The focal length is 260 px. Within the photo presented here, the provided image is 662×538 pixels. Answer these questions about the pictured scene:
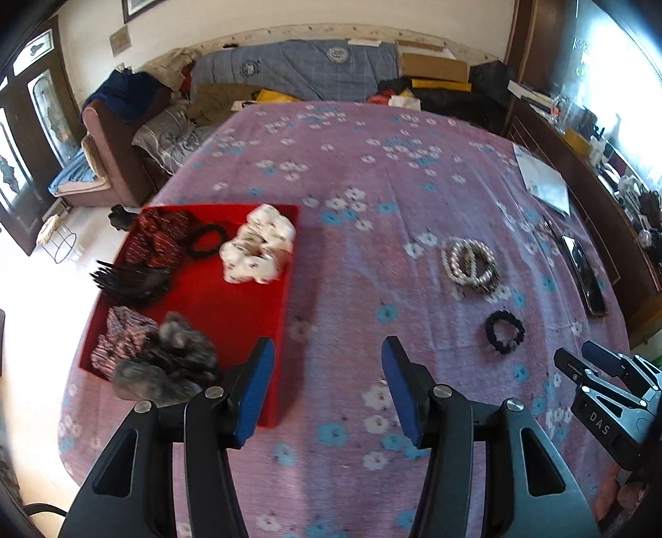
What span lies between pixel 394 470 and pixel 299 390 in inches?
4.47

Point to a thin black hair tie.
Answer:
(207, 240)

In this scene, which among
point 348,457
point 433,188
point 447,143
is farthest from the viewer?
point 447,143

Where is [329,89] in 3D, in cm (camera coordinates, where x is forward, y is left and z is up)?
(120.5, 0.0, 110.0)

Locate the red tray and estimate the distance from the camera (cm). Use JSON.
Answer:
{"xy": [232, 302], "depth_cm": 24.9}

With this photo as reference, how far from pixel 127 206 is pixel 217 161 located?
5.603 ft

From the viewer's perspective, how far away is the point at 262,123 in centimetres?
48.7

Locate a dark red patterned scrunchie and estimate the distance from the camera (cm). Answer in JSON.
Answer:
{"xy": [159, 238], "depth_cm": 25.5}

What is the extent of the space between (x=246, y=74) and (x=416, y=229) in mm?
1643

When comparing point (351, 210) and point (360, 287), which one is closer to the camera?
point (360, 287)

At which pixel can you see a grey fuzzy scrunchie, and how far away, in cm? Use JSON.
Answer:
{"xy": [166, 364], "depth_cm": 17.2}

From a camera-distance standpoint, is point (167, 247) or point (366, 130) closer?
point (167, 247)

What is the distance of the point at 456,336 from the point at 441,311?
0.106 ft

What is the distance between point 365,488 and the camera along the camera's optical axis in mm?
159

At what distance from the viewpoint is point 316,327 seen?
0.242m

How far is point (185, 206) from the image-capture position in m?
0.281

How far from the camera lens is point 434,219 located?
32.5 centimetres

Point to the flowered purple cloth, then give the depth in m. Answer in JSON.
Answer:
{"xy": [372, 174], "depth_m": 0.375}

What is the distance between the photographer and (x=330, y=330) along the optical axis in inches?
9.46

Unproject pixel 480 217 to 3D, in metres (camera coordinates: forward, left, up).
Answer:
(0.332, -0.231, 0.090)

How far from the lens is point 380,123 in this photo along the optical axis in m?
0.491

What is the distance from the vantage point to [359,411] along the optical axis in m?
0.199

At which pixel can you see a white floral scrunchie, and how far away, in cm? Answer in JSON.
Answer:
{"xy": [259, 244], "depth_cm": 26.5}
